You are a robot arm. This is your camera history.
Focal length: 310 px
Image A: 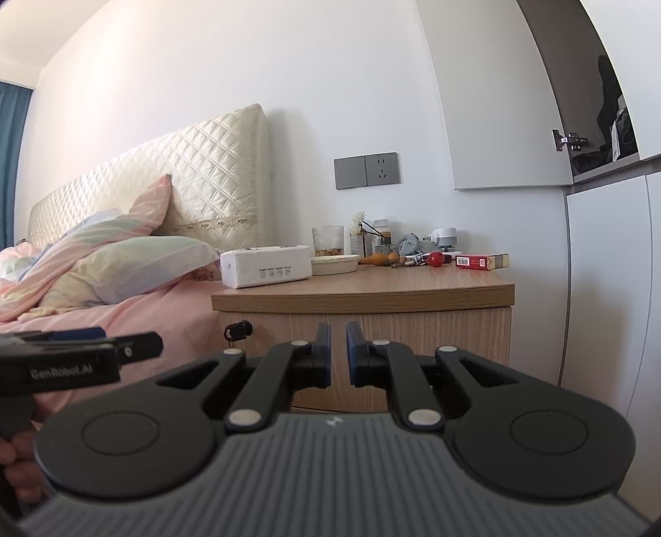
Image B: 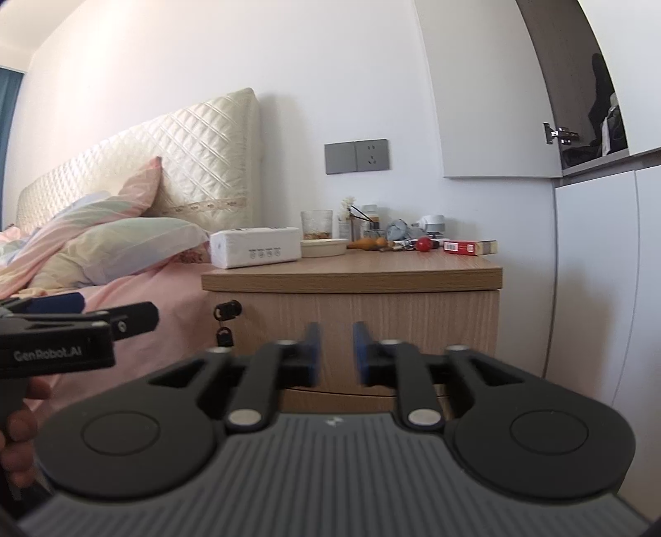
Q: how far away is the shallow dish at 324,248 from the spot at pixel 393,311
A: About 25.2 cm.
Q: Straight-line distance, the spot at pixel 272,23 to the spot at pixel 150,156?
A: About 59.2 cm.
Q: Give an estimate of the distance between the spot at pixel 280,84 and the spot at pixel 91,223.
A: About 65.3 cm.
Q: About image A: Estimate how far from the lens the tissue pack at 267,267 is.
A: About 47.1 cm.
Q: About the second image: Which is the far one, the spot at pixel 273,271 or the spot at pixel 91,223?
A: The spot at pixel 91,223.
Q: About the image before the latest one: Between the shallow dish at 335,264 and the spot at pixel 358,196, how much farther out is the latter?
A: About 23.4 cm.
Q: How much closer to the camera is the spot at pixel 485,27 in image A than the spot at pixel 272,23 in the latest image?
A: 15.9 cm.
